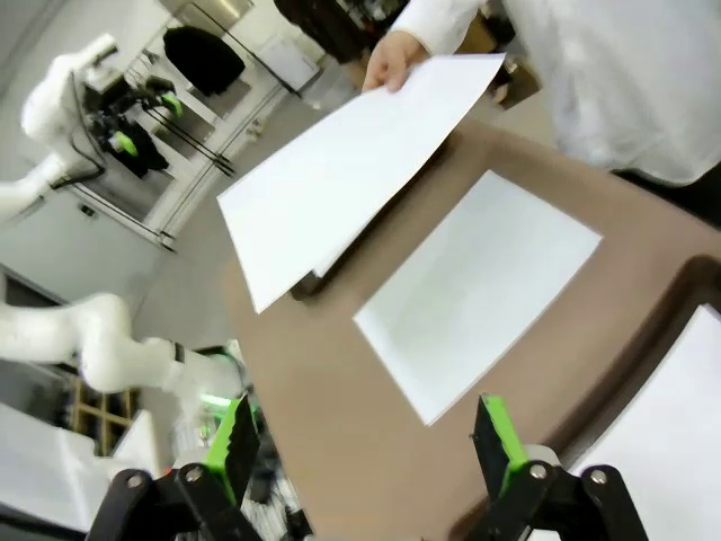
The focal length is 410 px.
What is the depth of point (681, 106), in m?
0.362
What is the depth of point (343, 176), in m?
0.372
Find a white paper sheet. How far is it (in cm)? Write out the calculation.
Location: (504, 253)
Edges: (392, 374), (549, 204)
Span in pixels = sqrt((549 - 392)**2 + (374 - 204)**2) = 231 px
Real span ~ 29.4 cm
Depth = focal length * real span / span in pixels = 410 * 29.4 / 231 = 52.2 cm
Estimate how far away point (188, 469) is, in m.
0.092
